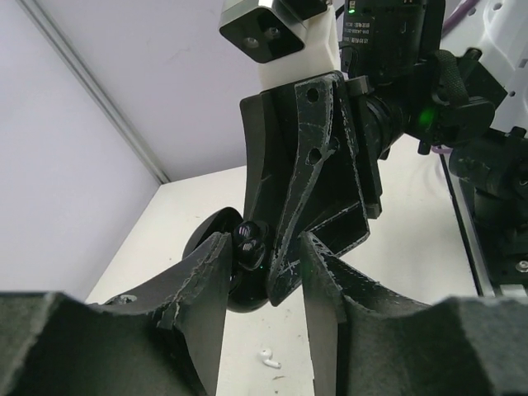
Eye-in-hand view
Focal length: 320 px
i need the depth for the white earbud at pixel <266, 354>
A rough figure will do.
42 cm
